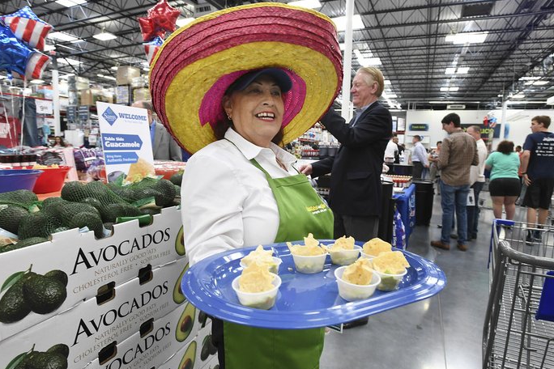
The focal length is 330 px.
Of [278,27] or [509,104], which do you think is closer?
[278,27]

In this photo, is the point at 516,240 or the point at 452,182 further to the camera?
the point at 452,182

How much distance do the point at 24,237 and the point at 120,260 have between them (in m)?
0.30

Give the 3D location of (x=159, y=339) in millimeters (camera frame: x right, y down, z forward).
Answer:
(-527, 699, 1465)

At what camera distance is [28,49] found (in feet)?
7.50

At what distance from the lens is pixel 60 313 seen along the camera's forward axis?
986 mm

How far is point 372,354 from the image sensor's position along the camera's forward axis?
2506mm

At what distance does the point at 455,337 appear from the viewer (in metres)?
2.73

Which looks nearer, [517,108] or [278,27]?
[278,27]

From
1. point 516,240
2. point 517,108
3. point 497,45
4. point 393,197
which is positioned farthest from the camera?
point 517,108

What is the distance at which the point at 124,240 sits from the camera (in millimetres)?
1220

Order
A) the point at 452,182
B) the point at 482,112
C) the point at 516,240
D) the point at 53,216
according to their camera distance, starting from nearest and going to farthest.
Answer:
the point at 53,216, the point at 516,240, the point at 452,182, the point at 482,112

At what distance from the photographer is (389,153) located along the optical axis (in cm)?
827

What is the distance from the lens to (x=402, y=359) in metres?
2.45

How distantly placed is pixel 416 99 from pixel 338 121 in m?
30.7

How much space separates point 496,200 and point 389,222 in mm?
2889

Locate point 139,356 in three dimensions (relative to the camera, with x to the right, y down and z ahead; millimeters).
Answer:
(-566, 711, 1344)

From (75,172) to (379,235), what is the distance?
9.73 ft

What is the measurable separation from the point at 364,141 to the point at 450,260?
303 centimetres

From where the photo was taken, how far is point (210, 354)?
1.93 meters

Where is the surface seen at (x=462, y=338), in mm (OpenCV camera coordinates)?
(1574, 1306, 2716)

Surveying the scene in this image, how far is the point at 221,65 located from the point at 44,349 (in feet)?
3.52

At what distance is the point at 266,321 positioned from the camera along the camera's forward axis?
671mm
